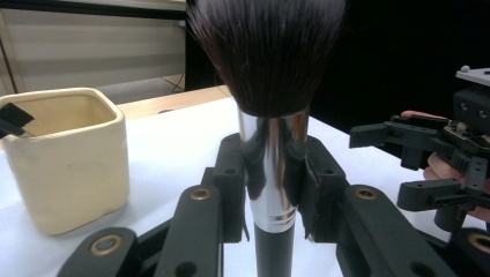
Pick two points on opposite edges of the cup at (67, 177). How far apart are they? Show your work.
True size ≈ 13.1 cm
Opposite edges: (59, 90), (72, 230)
Apparent size = sqrt((72 - 59)^2 + (230 - 90)^2) = 141 px
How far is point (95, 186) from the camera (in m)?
0.221
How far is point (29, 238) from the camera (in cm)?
22.0
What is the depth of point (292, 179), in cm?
8.7
